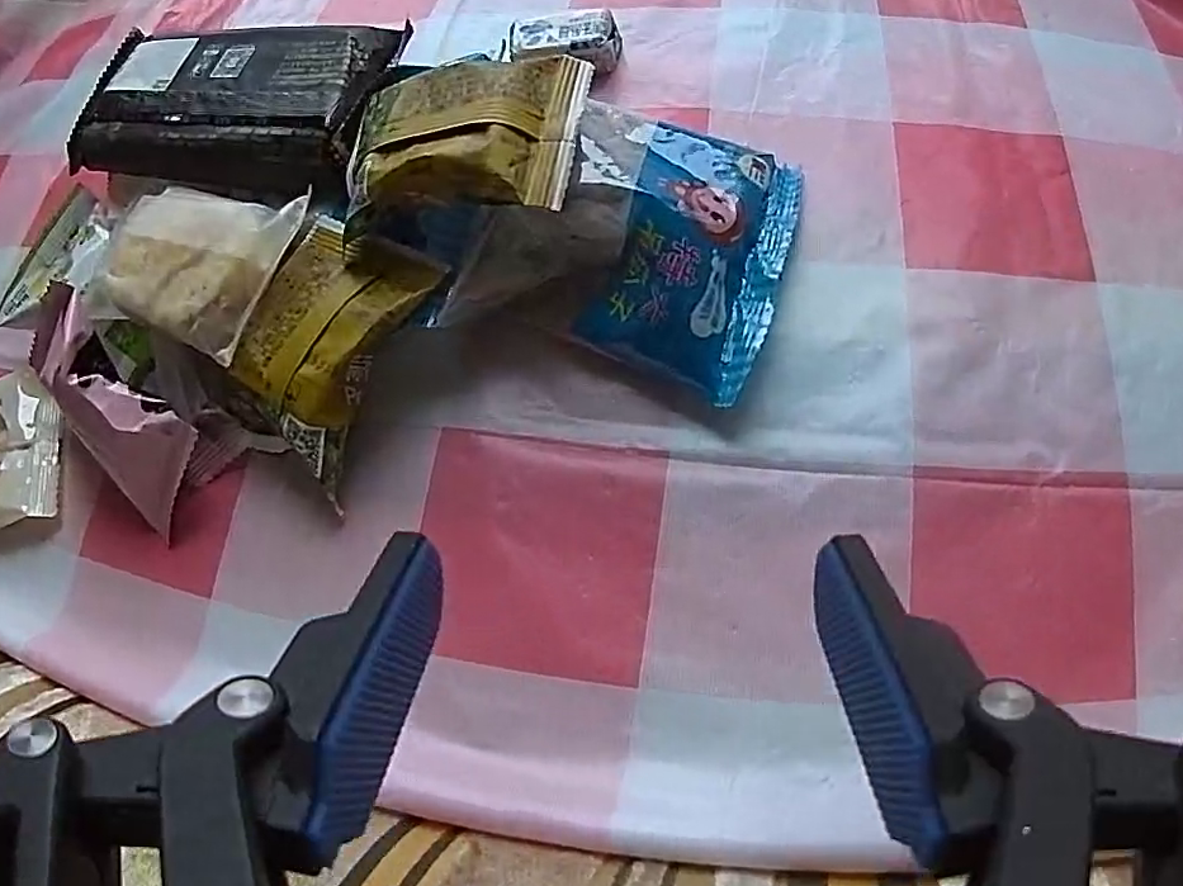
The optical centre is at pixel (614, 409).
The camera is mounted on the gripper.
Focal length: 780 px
[request] Give the position of the yellow snack packet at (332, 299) in the camera frame (x right, y down, z forward), in metres.
[reply] (-0.073, -0.012, 0.183)
[request] x, y, z in metres of the blue pack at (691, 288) relative to the camera (x right, y down, z forward)?
[reply] (0.014, -0.014, 0.177)
